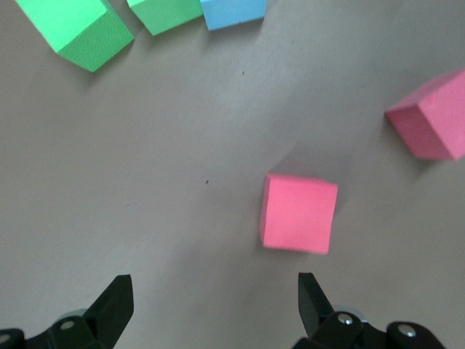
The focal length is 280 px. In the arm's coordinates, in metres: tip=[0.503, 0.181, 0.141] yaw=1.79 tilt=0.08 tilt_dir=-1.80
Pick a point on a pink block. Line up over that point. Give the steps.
Pink block: pixel (299, 203)
Spot straight below the gripper: (233, 219)
Error right in the picture ≈ 0.062 m
Error up in the picture ≈ 0.027 m
Picture right, in the arm's axes = (cos(yaw), sin(yaw)) = (cos(1.79), sin(1.79)) = (-0.217, 0.976)
Picture up, in the arm's axes = (-sin(yaw), cos(yaw)) = (-0.976, -0.217)
Move = error right × picture right + error up × picture up = 0.062 × (-0.217, 0.976) + 0.027 × (-0.976, -0.217) = (-0.040, 0.055) m
New position = tip + move = (0.503, 0.181) + (-0.040, 0.055) = (0.463, 0.236) m
Length of the move = √((-0.040)² + 0.055²) = 0.068 m
Lined up before the move (within 0.02 m)? 0.068 ≥ 0.02, so no
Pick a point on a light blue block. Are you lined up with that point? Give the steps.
Light blue block: pixel (221, 14)
Spot straight below the gripper: (233, 219)
Error right in the picture ≈ -0.006 m
Error up in the picture ≈ 0.202 m
Picture right, in the arm's axes = (cos(yaw), sin(yaw)) = (cos(1.79), sin(1.79)) = (-0.217, 0.976)
Picture up, in the arm's axes = (-sin(yaw), cos(yaw)) = (-0.976, -0.217)
Move = error right × picture right + error up × picture up = -0.006 × (-0.217, 0.976) + 0.202 × (-0.976, -0.217) = (-0.196, -0.050) m
New position = tip + move = (0.503, 0.181) + (-0.196, -0.050) = (0.307, 0.131) m
Length of the move = √((-0.196)² + (-0.050)²) = 0.202 m
Lined up (within 0.02 m)? 0.202 ≥ 0.02, so no
